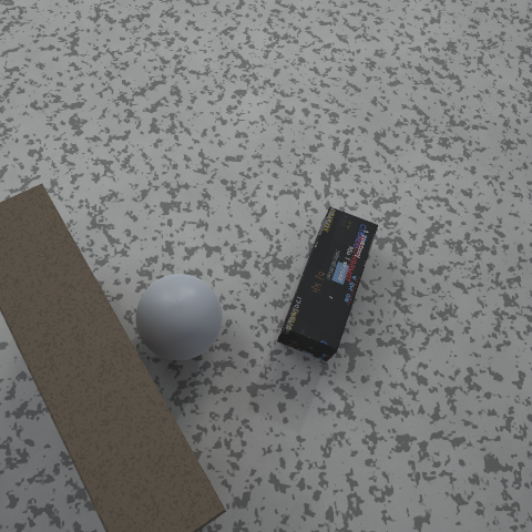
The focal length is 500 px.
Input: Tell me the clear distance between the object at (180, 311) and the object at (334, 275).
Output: ~1.2 in
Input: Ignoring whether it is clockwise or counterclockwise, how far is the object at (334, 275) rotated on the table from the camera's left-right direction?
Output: ~69°
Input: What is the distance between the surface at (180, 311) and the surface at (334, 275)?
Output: ~3.3 in
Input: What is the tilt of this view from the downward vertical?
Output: ~25°
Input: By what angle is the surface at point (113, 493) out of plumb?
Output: ~90°
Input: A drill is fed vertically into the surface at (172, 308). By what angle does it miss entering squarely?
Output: ~10°
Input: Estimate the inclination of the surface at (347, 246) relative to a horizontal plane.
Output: ~0°
